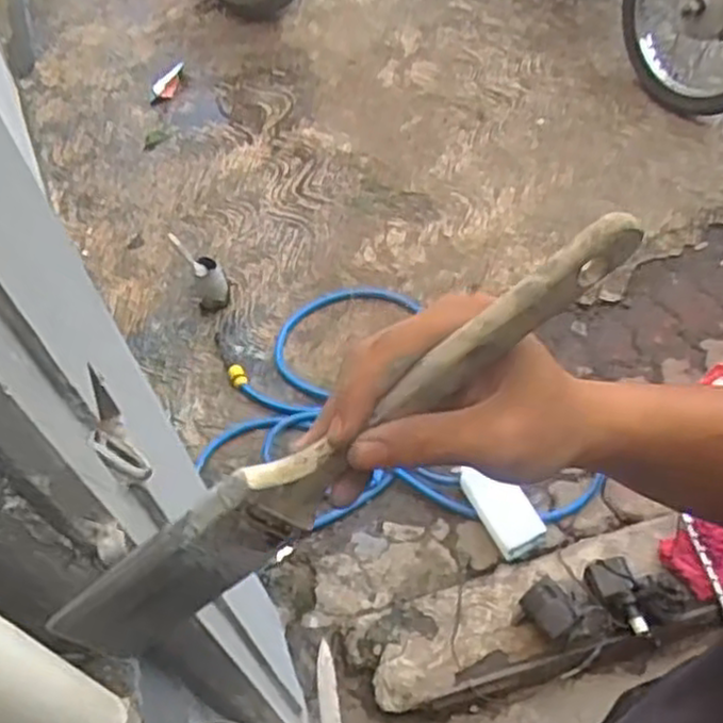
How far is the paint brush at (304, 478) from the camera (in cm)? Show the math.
Edge pixels: (86, 647), (631, 215)
Actual size across the view ≈ 28.1 cm
Apparent size = √((631 − 86)² + (647 − 215)²) = 695 px
Focal length ≈ 790 px
Distance = focal length × actual size / apparent size = 790 × 28.1 / 695 = 31.9 cm
